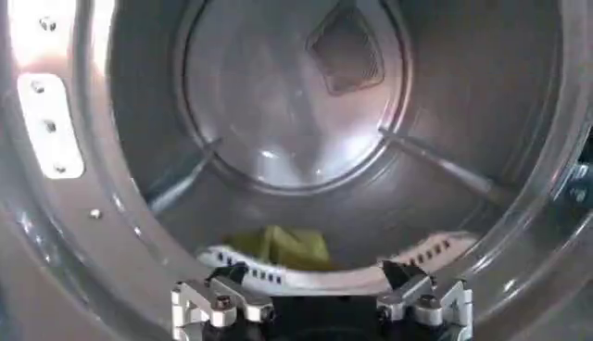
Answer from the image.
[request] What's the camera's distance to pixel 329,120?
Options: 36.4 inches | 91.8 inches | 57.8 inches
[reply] 36.4 inches
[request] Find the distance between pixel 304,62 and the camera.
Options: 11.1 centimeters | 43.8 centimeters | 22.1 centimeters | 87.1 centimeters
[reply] 87.1 centimeters
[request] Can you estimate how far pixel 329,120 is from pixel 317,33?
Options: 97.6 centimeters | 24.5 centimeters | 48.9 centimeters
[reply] 24.5 centimeters
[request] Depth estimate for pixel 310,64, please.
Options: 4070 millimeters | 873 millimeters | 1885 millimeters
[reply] 873 millimeters
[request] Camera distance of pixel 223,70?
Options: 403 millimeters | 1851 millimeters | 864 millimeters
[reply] 864 millimeters
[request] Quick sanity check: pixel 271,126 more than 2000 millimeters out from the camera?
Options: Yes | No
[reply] No
